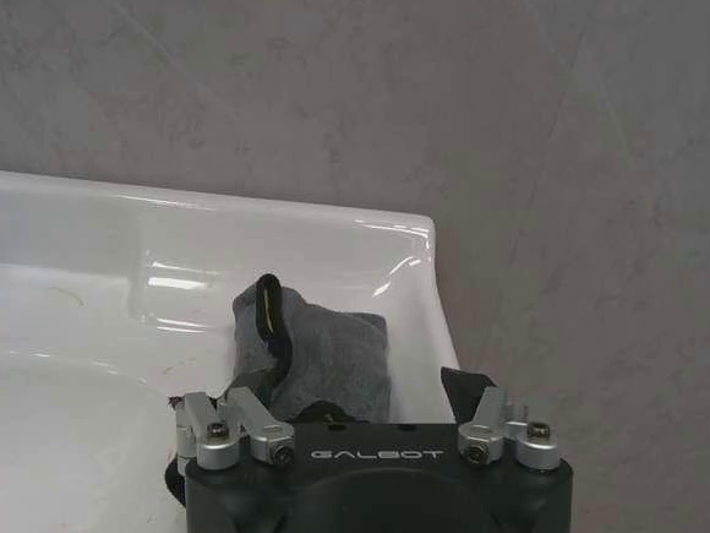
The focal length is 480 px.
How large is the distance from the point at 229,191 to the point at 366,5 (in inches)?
6.45

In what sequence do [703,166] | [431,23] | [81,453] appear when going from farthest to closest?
1. [703,166]
2. [431,23]
3. [81,453]

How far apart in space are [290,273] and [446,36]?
0.640 ft

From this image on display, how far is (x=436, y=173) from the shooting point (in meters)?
0.37

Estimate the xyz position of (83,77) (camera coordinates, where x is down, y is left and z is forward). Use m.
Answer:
(-0.132, 0.189, 0.326)

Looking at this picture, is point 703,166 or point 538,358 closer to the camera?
point 703,166

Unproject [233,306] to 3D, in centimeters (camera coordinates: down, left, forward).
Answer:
(2.7, 8.1, 31.3)

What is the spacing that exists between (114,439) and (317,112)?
0.811 ft

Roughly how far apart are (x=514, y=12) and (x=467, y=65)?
0.139 feet

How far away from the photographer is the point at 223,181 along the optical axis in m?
0.36

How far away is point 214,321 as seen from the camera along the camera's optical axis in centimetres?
32.4

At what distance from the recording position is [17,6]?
0.30m

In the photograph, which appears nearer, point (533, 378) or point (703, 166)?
point (703, 166)

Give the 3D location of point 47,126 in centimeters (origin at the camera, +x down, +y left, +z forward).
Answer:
(-10.2, 22.5, 34.0)

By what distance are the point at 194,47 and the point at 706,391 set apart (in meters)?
0.55

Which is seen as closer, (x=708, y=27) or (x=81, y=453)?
(x=81, y=453)

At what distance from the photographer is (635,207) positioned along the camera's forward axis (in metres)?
0.39

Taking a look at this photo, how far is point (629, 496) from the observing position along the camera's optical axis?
1.811 feet

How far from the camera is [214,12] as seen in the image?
1.018ft

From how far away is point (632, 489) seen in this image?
547mm

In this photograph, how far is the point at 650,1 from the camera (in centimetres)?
31.7

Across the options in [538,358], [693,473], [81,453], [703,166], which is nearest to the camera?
[81,453]

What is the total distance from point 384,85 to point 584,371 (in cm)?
32.8
